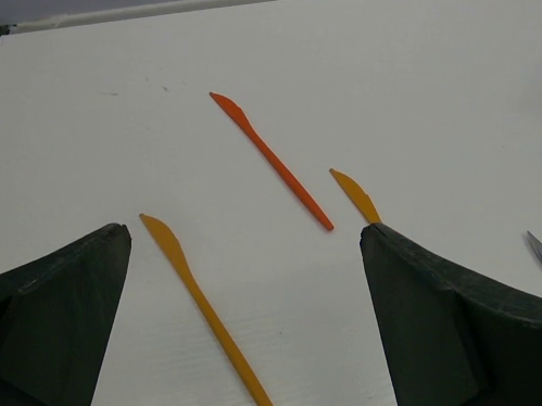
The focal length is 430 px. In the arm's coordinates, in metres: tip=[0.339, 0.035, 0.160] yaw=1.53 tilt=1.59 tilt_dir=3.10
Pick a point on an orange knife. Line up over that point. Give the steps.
Orange knife: pixel (214, 324)
Spot straight below the gripper: (263, 364)
Offset right in the image ≈ -0.032 m
Offset up in the image ≈ 0.026 m
Image right, in the arm's axes = (cos(yaw), sin(yaw)) = (cos(1.53), sin(1.53)) = (0.041, 0.999)
Image up, in the arm's axes = (-sin(yaw), cos(yaw)) = (-0.999, 0.041)
Move = offset right * image right + offset up * image up = -0.032 * (0.041, 0.999) + 0.026 * (-0.999, 0.041) = (-0.027, -0.031) m
New position = tip + move = (0.339, 0.035) + (-0.027, -0.031) = (0.312, 0.004) m
Distance to move = sqrt((-0.027)^2 + (-0.031)^2) = 0.041 m
Already lined up (within 0.02 m)? 0.041 >= 0.02, so no
